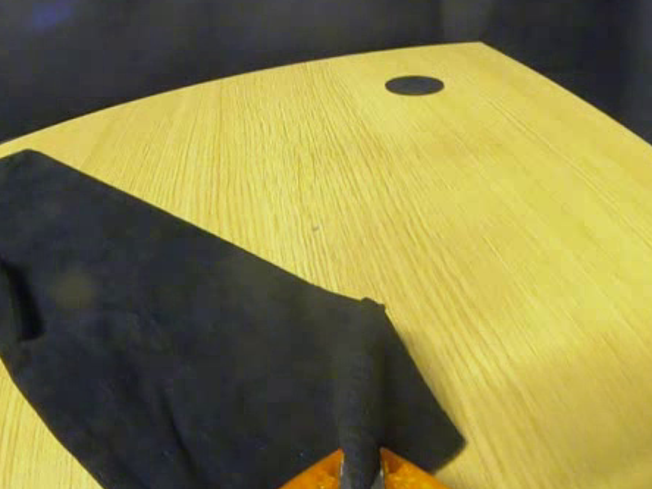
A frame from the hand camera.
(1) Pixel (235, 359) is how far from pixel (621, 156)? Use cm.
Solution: 29.2
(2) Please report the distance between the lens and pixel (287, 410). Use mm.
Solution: 168
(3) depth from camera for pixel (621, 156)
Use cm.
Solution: 29.1
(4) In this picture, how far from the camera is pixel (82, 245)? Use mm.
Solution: 267
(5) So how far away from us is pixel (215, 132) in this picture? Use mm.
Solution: 389
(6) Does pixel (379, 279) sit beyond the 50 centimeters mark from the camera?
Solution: No.
